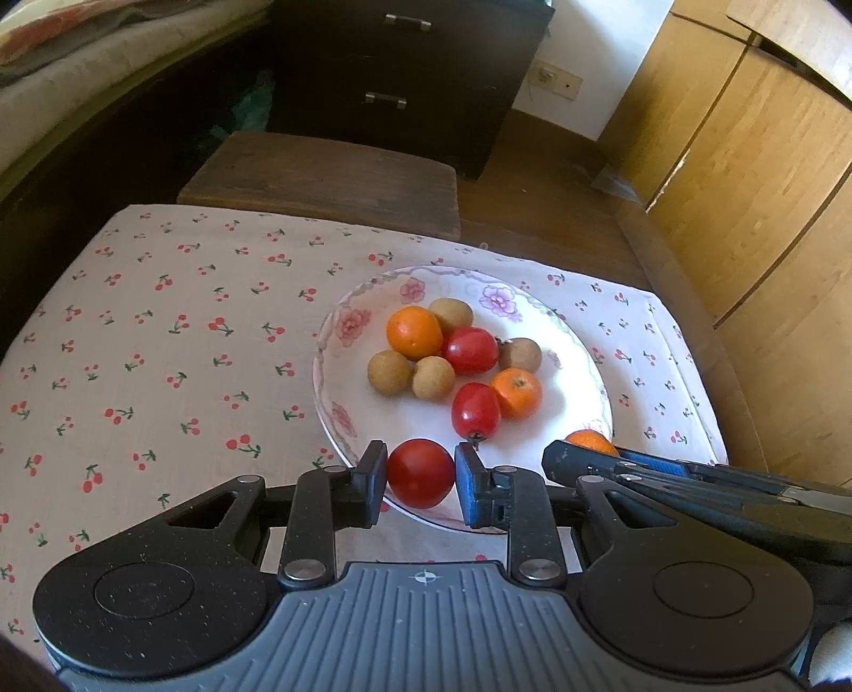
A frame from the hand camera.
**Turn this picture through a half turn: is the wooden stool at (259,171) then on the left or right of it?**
right

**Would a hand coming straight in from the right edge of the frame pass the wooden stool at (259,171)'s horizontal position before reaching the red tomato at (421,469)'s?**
no

